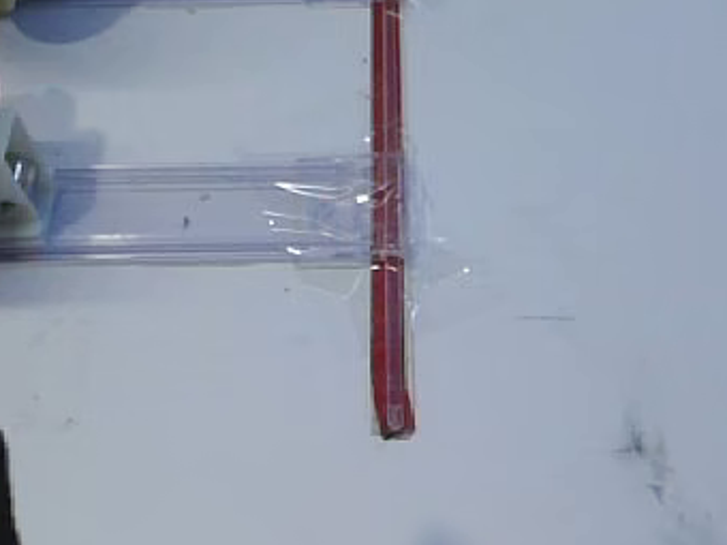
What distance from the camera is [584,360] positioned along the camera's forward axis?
30.9cm

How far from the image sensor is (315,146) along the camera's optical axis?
13.85 inches

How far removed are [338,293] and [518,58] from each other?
0.376 feet

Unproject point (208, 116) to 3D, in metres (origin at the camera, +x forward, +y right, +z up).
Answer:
(0.360, -0.054, 0.054)

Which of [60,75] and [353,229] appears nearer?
[353,229]

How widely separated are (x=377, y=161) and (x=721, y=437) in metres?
0.137

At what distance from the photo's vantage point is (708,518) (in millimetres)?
284

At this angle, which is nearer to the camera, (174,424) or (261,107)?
(174,424)

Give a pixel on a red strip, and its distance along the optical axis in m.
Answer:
(383, 65), 0.370 m

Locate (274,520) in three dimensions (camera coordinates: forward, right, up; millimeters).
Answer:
(287, -24, -67)

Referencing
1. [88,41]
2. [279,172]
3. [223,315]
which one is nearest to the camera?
[223,315]

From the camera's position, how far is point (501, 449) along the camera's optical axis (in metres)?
0.295

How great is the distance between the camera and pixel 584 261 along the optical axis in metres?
0.326

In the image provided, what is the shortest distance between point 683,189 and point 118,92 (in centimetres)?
19.6

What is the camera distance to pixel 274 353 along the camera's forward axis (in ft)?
1.025

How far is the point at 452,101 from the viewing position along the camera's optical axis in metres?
0.361

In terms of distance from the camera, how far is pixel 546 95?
1.184 feet

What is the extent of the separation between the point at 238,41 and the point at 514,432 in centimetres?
17.6
